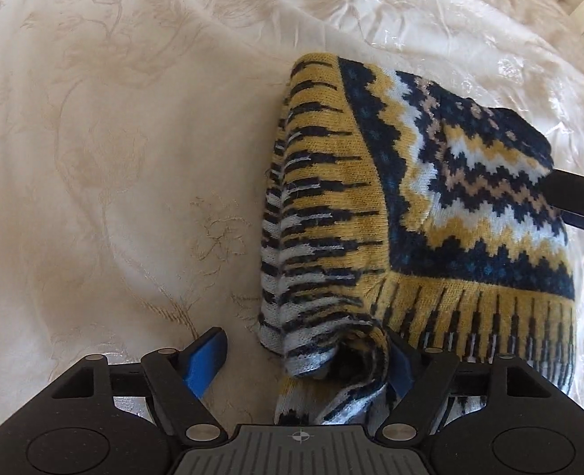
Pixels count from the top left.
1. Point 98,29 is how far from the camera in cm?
14.0 cm
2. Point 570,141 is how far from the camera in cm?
26.3 cm
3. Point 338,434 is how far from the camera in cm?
5.8 cm
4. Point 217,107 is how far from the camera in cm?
14.2 cm
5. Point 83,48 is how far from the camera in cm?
13.3 cm
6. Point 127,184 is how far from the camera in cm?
12.0 cm
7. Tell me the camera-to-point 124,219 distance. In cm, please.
11.8 cm
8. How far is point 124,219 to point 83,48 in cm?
11.2 cm
